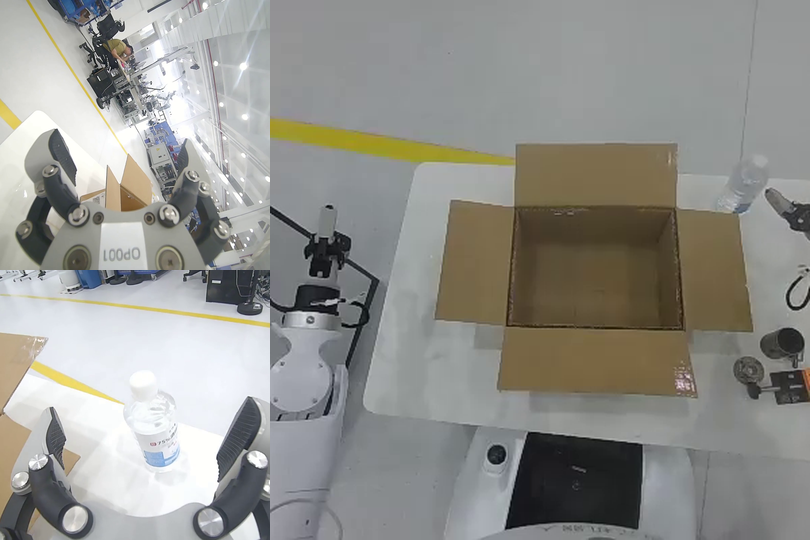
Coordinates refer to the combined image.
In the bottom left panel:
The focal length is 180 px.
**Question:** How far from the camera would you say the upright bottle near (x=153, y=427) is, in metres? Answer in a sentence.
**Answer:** The upright bottle near (x=153, y=427) is at a depth of 0.22 m.

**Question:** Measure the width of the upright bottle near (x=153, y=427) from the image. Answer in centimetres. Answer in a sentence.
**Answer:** The upright bottle near (x=153, y=427) is approximately 6 cm in width.

